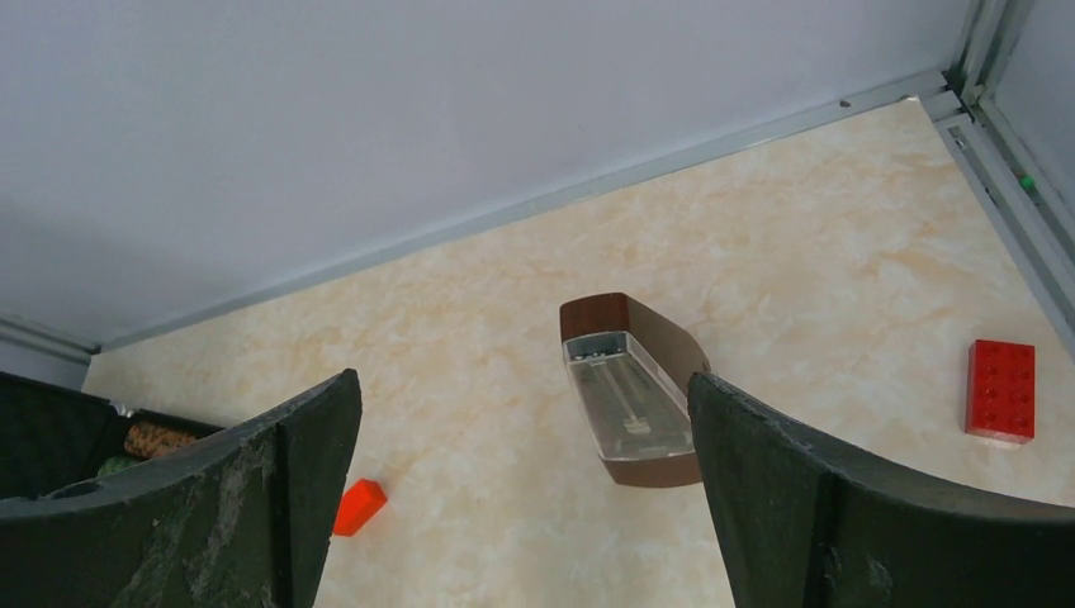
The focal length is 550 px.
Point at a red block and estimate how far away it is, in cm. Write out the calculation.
Location: (1002, 361)
Edge pixels: (999, 439), (1004, 342)
Span in the image = √((1004 − 999)² + (439 − 342)²) = 97 px
Actual span ≈ 6.5 cm
Distance from the camera = focal length × actual span / span in the image = 550 × 6.5 / 97 = 36.9 cm
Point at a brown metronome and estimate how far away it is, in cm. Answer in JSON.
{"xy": [633, 355], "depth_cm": 29.0}
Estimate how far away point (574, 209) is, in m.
0.587
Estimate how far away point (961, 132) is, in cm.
47.3
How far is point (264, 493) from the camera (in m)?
0.095
